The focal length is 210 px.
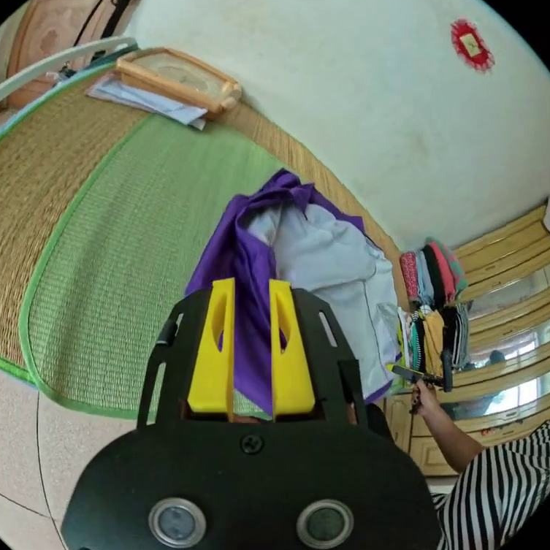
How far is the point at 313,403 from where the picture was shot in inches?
2.42

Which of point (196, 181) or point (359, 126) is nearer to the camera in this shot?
point (196, 181)

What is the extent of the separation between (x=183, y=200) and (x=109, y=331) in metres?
0.23

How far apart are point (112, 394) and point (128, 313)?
0.10 m

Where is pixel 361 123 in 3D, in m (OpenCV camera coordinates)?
(0.374, -0.635, 0.697)

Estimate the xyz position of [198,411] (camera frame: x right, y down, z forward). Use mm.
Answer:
(-25, 46, 57)

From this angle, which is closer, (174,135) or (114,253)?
(114,253)

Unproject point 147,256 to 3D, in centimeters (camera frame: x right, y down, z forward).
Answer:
(-16.9, -2.8, 24.1)

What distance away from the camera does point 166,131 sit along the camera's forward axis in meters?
0.33

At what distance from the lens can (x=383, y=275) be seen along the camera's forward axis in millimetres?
819

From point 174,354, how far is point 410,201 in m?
1.40

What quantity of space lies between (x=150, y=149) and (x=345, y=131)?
795 mm

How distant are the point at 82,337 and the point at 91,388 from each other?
58 millimetres

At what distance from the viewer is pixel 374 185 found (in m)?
1.00

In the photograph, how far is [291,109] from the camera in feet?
2.21

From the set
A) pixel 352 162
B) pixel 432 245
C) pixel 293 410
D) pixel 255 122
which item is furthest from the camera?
pixel 432 245

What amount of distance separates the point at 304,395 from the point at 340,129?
0.98m

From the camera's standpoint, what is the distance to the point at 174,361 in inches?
2.73

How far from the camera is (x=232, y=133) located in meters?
0.48

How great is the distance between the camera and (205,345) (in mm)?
78

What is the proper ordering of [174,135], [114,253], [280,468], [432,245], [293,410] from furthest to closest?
[432,245]
[174,135]
[114,253]
[293,410]
[280,468]

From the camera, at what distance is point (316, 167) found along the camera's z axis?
85.2 cm

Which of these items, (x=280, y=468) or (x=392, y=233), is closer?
(x=280, y=468)
